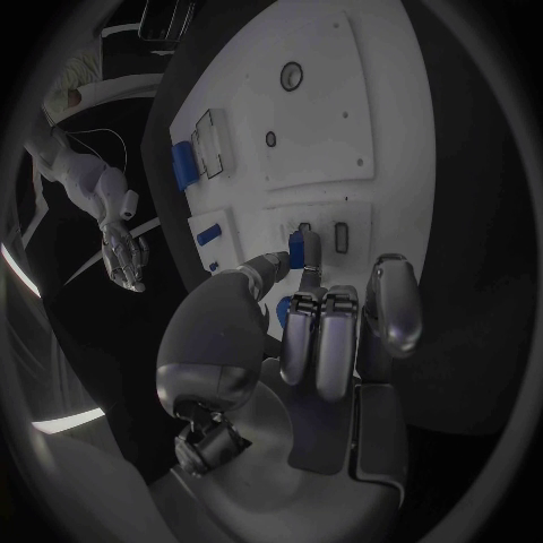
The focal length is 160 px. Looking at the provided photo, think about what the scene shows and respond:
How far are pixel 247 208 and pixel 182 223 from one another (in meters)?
0.269

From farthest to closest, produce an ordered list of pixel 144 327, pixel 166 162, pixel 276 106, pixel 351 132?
pixel 144 327, pixel 166 162, pixel 276 106, pixel 351 132

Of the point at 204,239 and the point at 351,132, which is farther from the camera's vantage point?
the point at 204,239

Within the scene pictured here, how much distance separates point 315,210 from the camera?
131 millimetres

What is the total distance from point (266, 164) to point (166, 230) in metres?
0.521

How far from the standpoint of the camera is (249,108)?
0.401ft

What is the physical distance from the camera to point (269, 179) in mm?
144

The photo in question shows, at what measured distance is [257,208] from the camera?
0.595 feet

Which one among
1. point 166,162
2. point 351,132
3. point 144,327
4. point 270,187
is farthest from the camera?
point 144,327

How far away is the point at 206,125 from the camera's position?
5.63 inches

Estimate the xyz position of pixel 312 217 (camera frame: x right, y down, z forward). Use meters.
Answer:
(0.036, -0.040, 0.135)

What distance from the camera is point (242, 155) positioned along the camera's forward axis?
159mm

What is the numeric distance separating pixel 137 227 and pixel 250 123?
135.1cm

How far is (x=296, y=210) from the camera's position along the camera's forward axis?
0.142 m

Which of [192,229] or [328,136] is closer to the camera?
[328,136]

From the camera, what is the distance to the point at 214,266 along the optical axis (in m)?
0.276

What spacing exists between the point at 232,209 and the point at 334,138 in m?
0.156

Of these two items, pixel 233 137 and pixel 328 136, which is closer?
pixel 328 136

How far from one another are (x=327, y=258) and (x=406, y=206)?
8.1cm

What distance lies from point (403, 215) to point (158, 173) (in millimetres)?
544

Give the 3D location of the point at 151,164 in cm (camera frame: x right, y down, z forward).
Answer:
(-40.2, -28.2, 36.1)

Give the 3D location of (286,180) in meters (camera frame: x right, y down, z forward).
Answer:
(0.012, -0.068, 0.134)

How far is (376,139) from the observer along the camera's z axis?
3.20 inches
